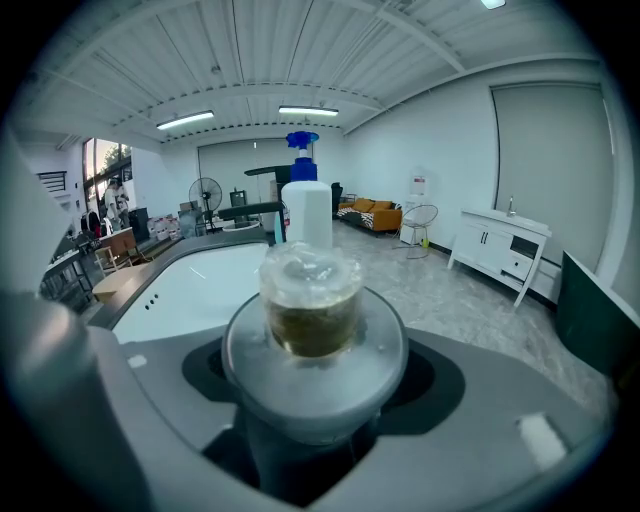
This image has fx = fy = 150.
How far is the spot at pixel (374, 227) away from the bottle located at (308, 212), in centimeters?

291.6 cm.

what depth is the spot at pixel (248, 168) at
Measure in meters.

4.014 m.

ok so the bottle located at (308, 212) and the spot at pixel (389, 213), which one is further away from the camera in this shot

The spot at pixel (389, 213).

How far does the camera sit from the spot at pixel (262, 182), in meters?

4.310 m.

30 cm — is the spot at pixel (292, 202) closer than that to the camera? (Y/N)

Y.

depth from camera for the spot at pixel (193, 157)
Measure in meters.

3.278 m.

